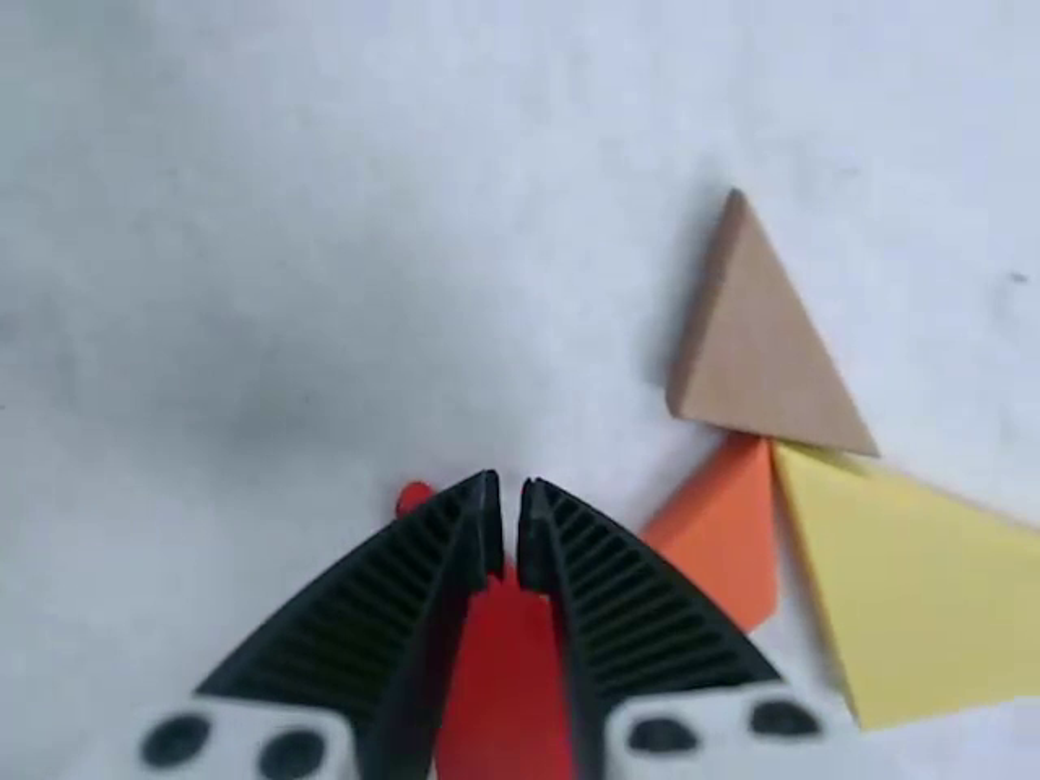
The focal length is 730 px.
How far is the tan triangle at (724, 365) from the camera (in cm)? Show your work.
Actual size ≈ 2.4 cm
Endpoints: (666, 396), (810, 320)
Size in the image = √((810 - 666)² + (396 - 320)²) = 163 px
Depth = focal length × actual size / size in the image = 730 × 2.4 / 163 = 10.7 cm
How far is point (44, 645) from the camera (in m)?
0.15
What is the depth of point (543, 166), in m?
0.10
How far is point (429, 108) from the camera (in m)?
0.10
